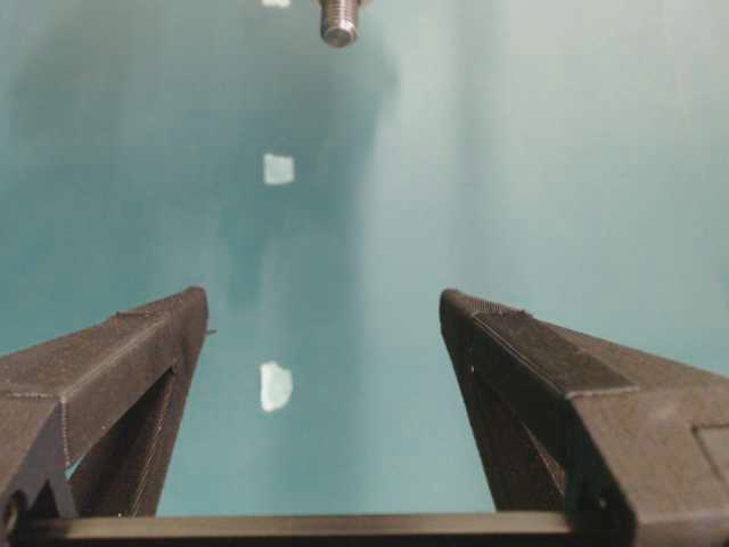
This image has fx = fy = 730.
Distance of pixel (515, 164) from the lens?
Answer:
289mm
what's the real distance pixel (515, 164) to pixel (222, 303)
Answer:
127mm
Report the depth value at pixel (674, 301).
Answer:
277mm
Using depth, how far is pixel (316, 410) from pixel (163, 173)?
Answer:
106mm
